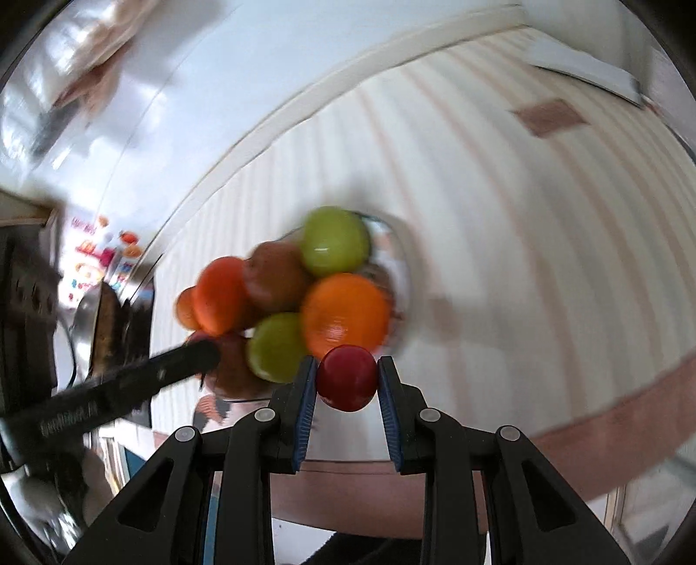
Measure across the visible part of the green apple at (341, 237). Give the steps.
Actual span ≈ 5.2 cm
Endpoints: (300, 246), (367, 233)
Span in the image = √((367 - 300)² + (246 - 233)²) = 68 px
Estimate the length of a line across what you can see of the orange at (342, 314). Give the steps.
Actual span ≈ 6.0 cm
Endpoints: (302, 320), (389, 308)
Span in the image = √((389 - 302)² + (320 - 308)²) = 88 px
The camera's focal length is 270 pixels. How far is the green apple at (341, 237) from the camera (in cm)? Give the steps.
Depth = focal length · actual span / span in the image = 270 · 5.2 / 68 = 20.6 cm
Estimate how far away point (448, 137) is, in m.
0.22
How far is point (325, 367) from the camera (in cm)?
11.0
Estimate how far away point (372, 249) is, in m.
0.22
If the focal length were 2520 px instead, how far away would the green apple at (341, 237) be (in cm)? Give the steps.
Depth = focal length · actual span / span in the image = 2520 · 5.2 / 68 = 192.7 cm
